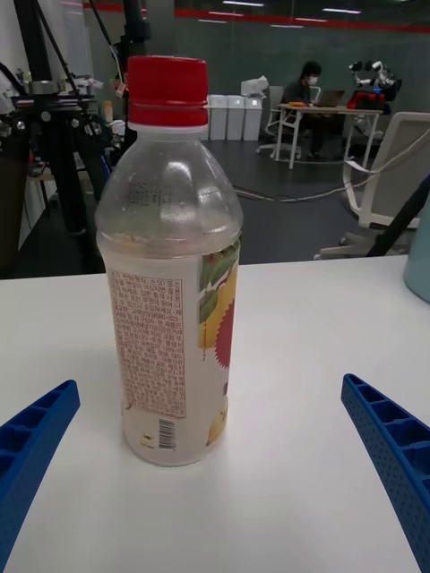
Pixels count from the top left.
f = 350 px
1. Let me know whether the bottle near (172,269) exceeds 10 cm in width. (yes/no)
No
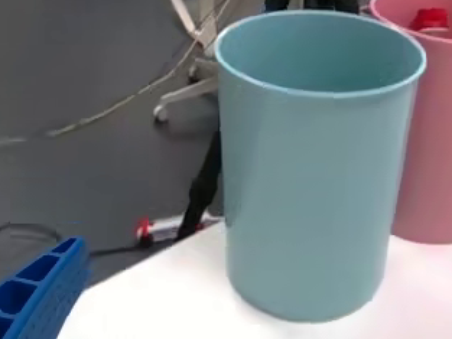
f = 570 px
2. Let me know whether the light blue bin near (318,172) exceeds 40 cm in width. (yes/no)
No
